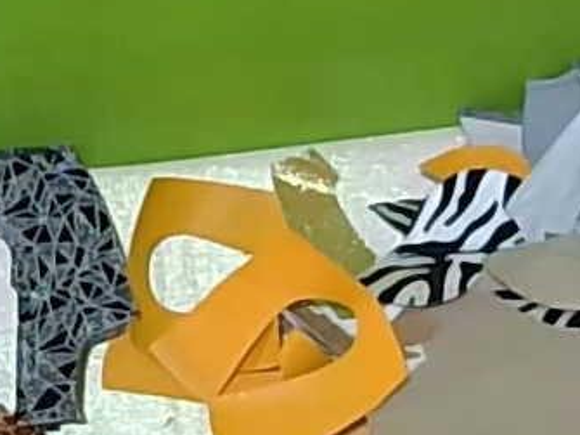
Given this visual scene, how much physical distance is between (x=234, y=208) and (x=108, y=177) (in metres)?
0.092

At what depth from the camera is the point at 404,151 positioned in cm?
70.2

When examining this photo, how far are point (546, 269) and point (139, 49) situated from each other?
28.5cm

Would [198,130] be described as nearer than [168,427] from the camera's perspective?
No

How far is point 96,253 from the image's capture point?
25.16 inches

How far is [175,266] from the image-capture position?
26.28 inches

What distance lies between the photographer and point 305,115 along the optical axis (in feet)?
2.280

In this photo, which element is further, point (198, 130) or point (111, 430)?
point (198, 130)

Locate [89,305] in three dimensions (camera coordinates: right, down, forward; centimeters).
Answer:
(-12.6, 5.5, 62.2)

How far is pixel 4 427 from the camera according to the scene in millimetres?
574

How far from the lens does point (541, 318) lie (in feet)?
2.084

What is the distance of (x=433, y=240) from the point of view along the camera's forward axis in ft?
2.141

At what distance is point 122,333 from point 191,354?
45 millimetres

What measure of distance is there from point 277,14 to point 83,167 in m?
0.170

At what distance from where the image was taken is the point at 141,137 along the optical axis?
0.681 meters

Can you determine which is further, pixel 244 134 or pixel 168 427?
pixel 244 134

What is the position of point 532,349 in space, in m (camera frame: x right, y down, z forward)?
(0.144, 0.079, 0.613)

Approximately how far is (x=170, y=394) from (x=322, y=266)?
0.408 ft

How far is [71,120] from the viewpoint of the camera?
0.660 m

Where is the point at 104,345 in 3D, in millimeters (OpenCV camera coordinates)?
(-118, 82, 634)

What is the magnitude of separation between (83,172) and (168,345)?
0.432 feet
